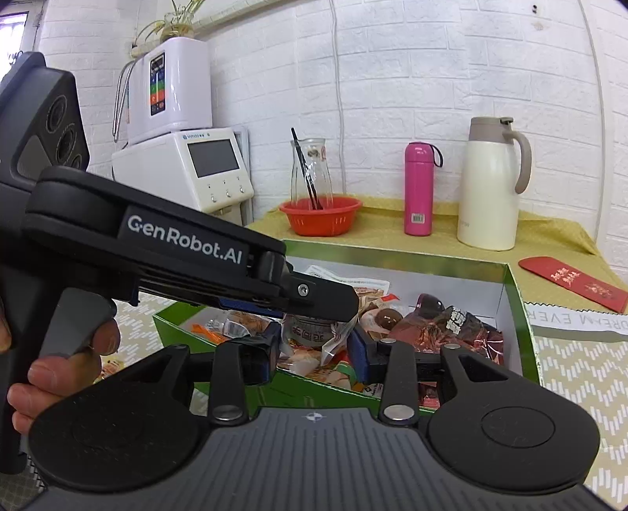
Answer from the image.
Question: Out of point <447, 148> and point <232, 178>, which one is the farther away? Reply in plain English.
Answer: Point <232, 178> is farther.

Question: Point <114, 43> and point <369, 209>: distance (meters)? Reply in plain English.
Answer: roughly 1.153 metres

Question: I'm trying to figure out if point <540, 212> or point <448, 357> is closer to the camera. Which? Reply in plain English.
Answer: Point <448, 357> is nearer.

Question: Compute the depth of point <369, 209> in camera coordinates. [meters] Reply in plain English.
Answer: That's 0.705 metres.

Question: I'm wondering how far point <336, 35> is from point <448, 357>. [meters] Reply in plain English.
Answer: My estimate is 0.779 metres.

Question: How far away does point <336, 35> sit from the point where this was shot (meters)? Reply in plain English.
Answer: Point <336, 35> sits about 0.590 metres away.

